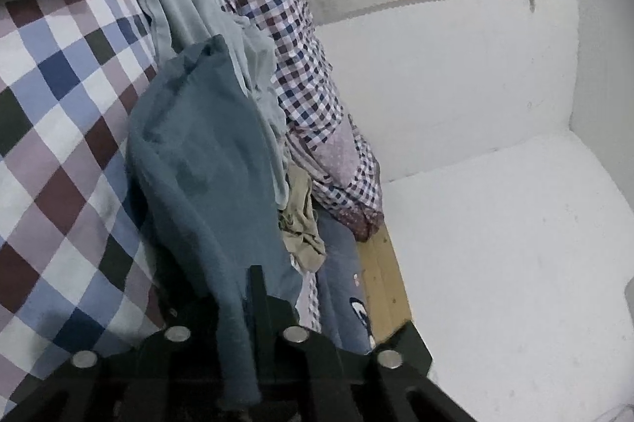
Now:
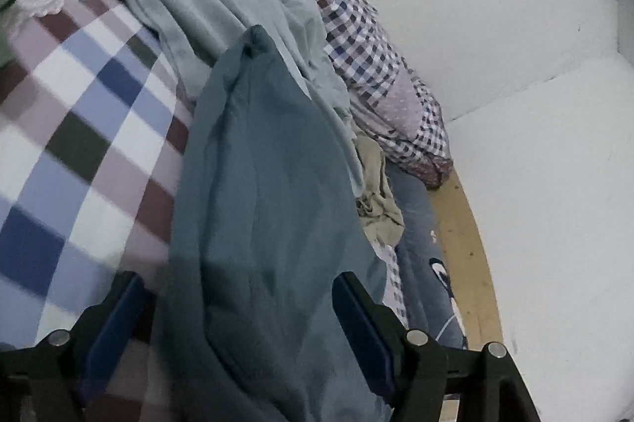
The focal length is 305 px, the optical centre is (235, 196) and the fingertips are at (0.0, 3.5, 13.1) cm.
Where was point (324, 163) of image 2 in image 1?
[250, 149]
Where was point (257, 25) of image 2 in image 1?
[219, 35]
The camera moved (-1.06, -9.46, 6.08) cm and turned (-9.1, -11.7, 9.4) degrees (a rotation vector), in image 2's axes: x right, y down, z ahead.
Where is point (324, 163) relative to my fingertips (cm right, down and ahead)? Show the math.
In image 1: (250, 149)
Lens distortion: small
Corrected for the turn = (250, 149) rotated by (9.1, 11.7, -9.4) degrees = (303, 88)
Disparity in y = 88 - 163 = -75 px
Pixels from centre = 88 - 196 = -108 px
Depth = (focal length * move down - pixels from centre * move ahead) / disparity = (305 * (-9.46) - (-108) * 6.08) / (-75) = (-2885.3 - (-656.64)) / (-75) = -2228.66 / (-75) = 29.7 cm
Right of the camera ≈ 9.0 cm
Down from the camera ≈ -3.3 cm
From the fingertips = (right, down, depth) - fingertips = (9.0, -3.3, 29.7) - (0.0, 3.5, 13.1) = (9.0, -6.8, 16.6) cm
Would the fingertips close on that exact spot? no
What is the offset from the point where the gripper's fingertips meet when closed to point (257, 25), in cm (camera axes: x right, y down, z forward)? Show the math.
In image 1: (219, 35)
Lens distortion: too large to triangulate
Depth by eye ≈ 22.9 cm
Right of the camera ≈ 1.9 cm
Down from the camera ≈ -14.5 cm
From the fingertips = (right, down, depth) - fingertips = (1.9, -14.5, 22.9) - (0.0, 3.5, 13.1) = (1.9, -18.0, 9.8) cm
Would the fingertips close on that exact spot? no
